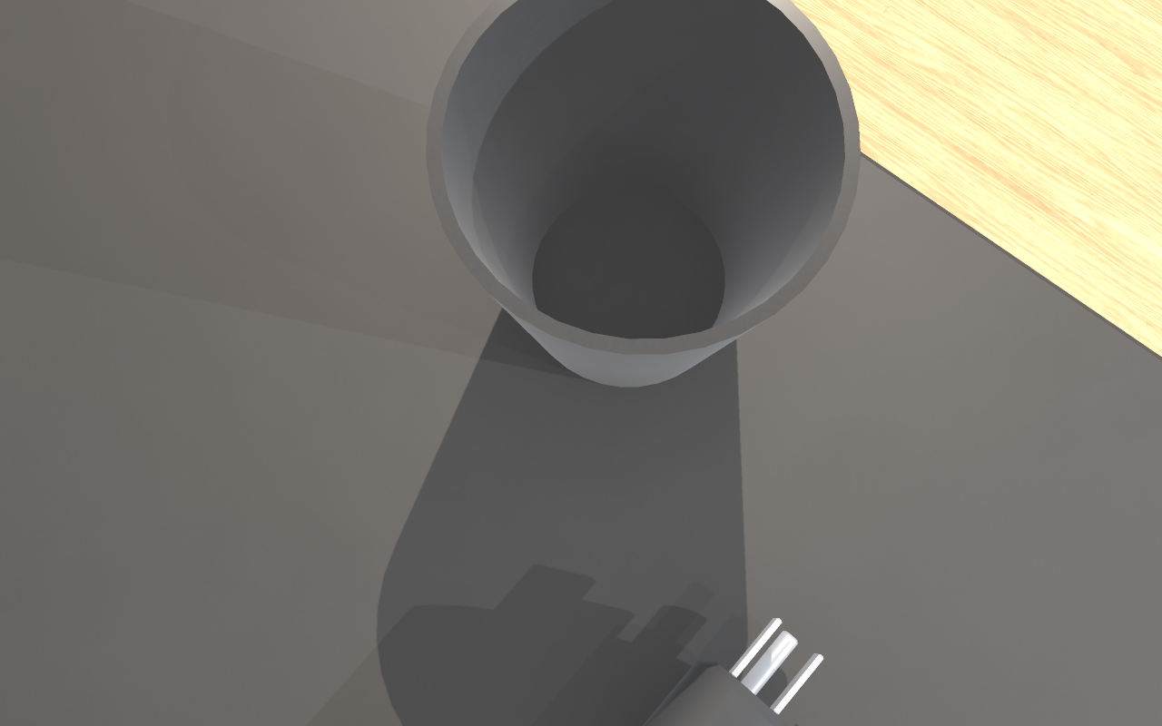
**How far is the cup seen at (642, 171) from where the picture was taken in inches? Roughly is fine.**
12 inches

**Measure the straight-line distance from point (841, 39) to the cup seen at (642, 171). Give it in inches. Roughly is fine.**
34 inches

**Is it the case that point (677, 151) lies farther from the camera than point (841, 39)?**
no

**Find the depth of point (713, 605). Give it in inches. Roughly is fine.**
12 inches

